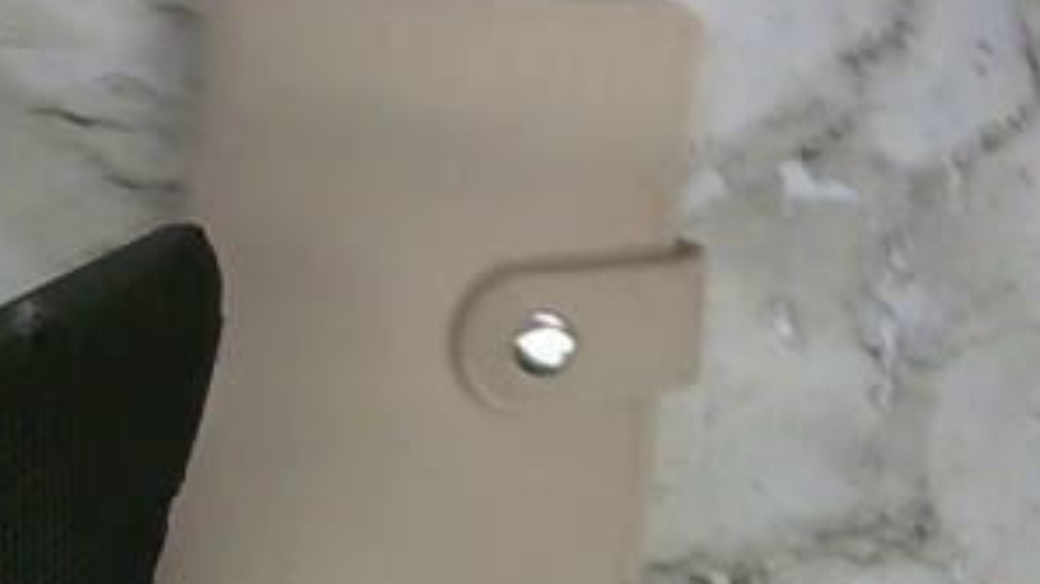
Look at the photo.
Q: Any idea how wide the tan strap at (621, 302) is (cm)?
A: 2.3 cm
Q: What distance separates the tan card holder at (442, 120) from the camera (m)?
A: 0.233 m
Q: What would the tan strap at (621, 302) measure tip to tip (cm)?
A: 4.0 cm
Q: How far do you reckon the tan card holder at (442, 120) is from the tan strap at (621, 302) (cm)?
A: 4.1 cm
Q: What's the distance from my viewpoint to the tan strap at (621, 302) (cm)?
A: 24.2 cm
